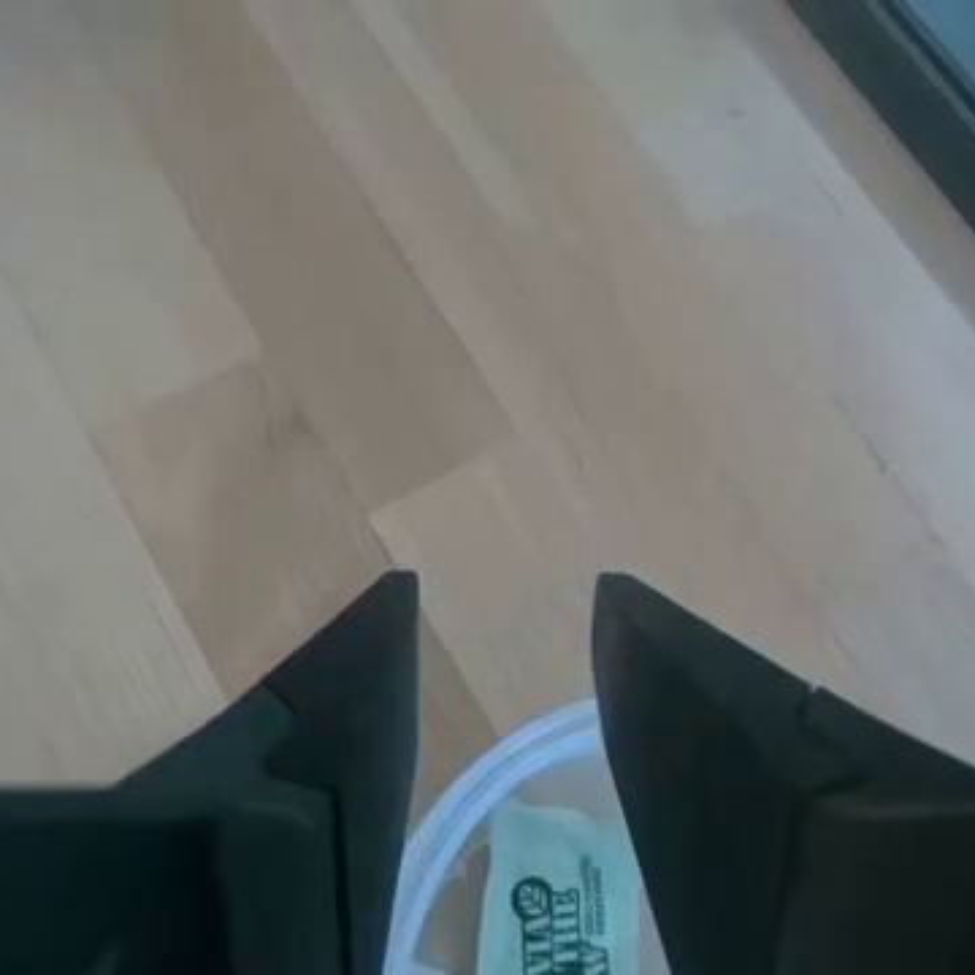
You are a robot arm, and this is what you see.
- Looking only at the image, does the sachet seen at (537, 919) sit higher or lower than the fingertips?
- lower
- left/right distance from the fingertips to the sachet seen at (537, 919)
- 1.3 cm right
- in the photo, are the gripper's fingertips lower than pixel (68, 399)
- yes
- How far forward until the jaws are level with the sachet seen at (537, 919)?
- 4.2 cm
